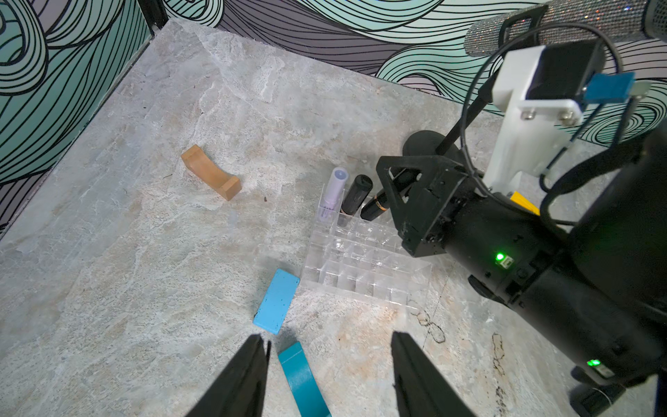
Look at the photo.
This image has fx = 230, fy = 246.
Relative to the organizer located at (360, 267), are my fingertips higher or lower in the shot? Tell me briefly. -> The fingertips are lower in the shot.
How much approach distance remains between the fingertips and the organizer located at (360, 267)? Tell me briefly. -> About 183 millimeters.
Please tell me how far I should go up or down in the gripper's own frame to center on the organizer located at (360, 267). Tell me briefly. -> Move the gripper 112 millimeters down.
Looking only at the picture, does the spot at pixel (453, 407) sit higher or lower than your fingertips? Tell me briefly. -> In the picture, the spot at pixel (453, 407) appears lower than the fingertips.
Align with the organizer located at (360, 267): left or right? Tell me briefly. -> Looks like right.
